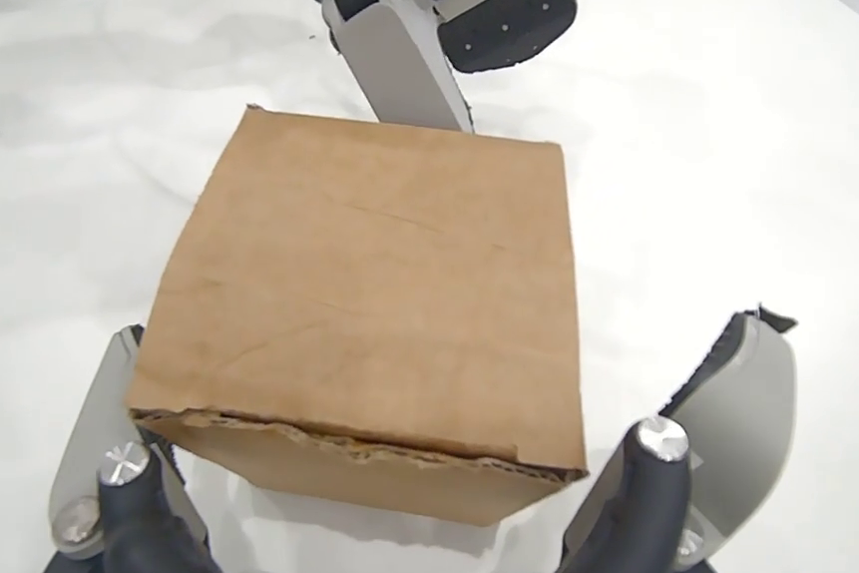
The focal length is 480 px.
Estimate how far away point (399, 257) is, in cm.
9.5
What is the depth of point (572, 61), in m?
0.264
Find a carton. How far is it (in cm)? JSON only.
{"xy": [380, 271], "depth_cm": 9.3}
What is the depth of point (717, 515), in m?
0.072
